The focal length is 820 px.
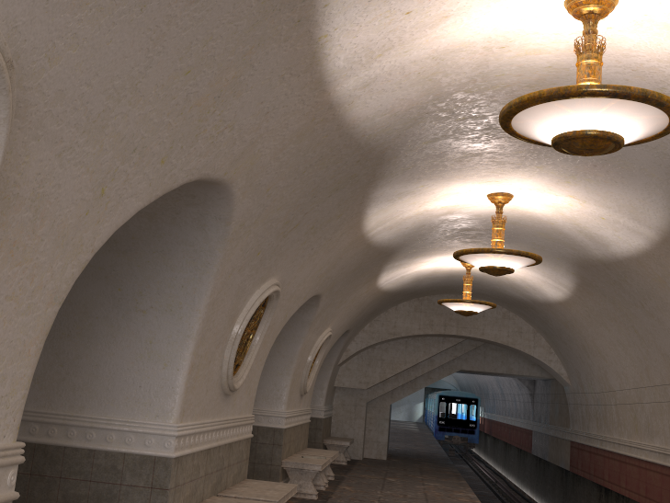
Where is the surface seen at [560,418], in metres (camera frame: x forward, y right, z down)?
(20.47, 5.56, 4.12)

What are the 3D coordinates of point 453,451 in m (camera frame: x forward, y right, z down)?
(42.67, 6.11, 10.28)

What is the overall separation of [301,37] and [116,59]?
4.39ft

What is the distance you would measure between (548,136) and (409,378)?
16.1 meters

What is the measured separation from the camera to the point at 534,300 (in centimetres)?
1601

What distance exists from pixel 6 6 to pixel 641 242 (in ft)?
27.0

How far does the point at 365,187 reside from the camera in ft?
25.9

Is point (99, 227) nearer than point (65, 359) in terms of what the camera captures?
Yes

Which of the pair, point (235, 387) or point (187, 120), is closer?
point (187, 120)

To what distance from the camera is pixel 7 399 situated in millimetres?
3635

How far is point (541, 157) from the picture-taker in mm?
7996

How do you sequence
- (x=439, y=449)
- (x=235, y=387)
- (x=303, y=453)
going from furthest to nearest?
1. (x=439, y=449)
2. (x=303, y=453)
3. (x=235, y=387)

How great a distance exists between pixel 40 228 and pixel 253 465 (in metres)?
9.35

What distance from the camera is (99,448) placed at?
6457mm

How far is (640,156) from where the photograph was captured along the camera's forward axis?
7.26 meters

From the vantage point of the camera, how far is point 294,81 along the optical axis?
4781 mm

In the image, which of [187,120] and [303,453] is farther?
[303,453]

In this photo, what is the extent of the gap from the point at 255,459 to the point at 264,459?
0.46 ft

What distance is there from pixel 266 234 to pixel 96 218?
300cm

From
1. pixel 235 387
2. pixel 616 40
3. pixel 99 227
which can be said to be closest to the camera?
pixel 99 227

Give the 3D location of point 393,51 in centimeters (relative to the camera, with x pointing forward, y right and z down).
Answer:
(513, 37, -126)

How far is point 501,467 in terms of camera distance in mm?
32658

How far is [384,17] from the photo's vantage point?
461cm
